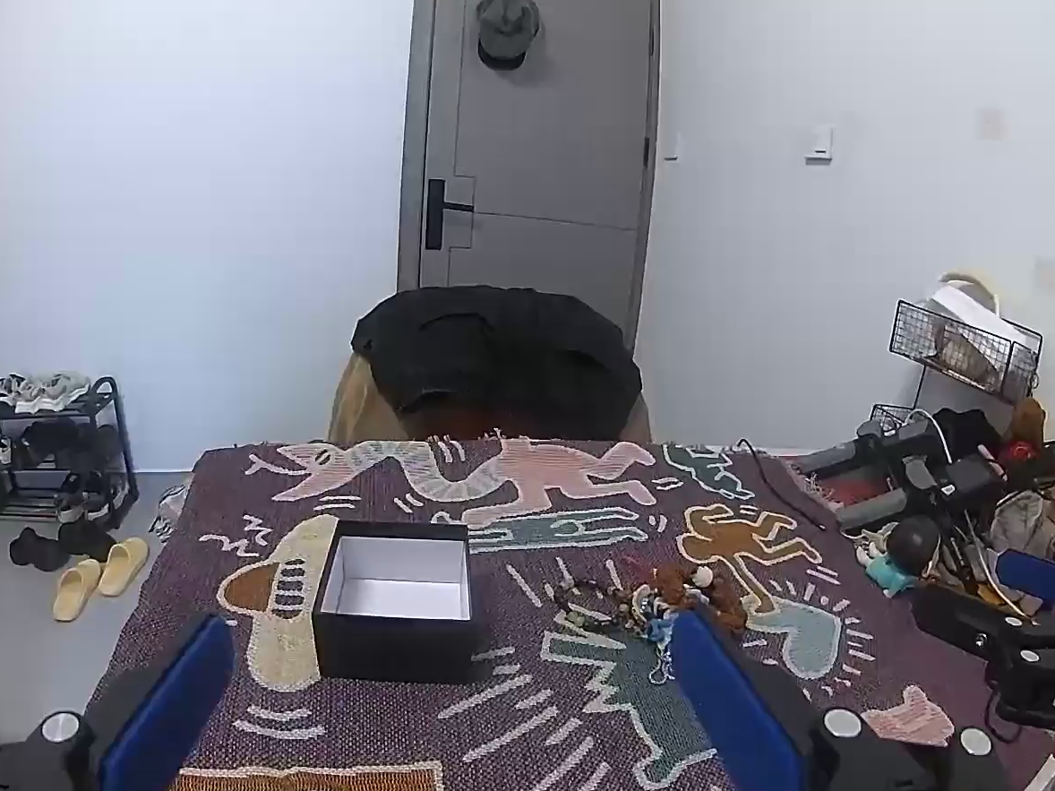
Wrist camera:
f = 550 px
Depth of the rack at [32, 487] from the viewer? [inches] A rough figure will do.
Around 67in.

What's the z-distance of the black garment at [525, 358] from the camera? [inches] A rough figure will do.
I'd say 34in.

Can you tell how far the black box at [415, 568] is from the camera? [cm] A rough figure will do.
Its depth is about 45cm.

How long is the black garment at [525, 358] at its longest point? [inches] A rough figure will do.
around 19in

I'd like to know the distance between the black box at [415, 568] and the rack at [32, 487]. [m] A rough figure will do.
Best guess: 2.07m.

